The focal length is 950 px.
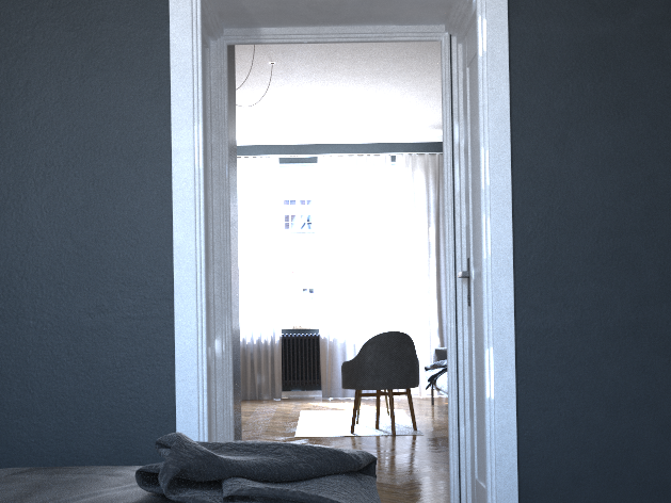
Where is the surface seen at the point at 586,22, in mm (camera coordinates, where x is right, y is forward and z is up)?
(879, 3372, 801)

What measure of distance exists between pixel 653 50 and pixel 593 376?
1164mm

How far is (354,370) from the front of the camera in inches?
290

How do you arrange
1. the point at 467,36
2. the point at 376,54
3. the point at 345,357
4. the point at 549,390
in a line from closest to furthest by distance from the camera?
the point at 549,390 < the point at 467,36 < the point at 376,54 < the point at 345,357

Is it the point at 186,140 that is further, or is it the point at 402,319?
the point at 402,319

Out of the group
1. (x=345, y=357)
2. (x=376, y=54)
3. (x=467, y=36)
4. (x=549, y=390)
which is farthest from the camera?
(x=345, y=357)

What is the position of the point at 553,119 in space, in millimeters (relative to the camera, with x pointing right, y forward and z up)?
(762, 3349, 460)

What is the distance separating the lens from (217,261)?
4.20 meters

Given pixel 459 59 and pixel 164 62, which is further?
pixel 459 59

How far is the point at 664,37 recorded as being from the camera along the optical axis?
337 centimetres

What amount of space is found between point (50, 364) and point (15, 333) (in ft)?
0.54

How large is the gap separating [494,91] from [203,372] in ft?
4.61

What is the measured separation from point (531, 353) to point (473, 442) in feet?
2.88

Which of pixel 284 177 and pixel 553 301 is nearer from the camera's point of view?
pixel 553 301

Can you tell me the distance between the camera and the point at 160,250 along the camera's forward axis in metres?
3.30

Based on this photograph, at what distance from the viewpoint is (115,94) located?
3.33 m

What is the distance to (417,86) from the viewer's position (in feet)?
28.4

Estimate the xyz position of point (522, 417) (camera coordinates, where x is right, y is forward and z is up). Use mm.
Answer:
(651, 3273, -578)

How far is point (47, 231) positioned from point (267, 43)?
1.52 meters

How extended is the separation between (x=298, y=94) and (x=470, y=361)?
5.25 meters

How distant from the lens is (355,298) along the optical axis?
10734mm

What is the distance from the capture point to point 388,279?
1074 centimetres

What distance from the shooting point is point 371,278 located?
10746 millimetres
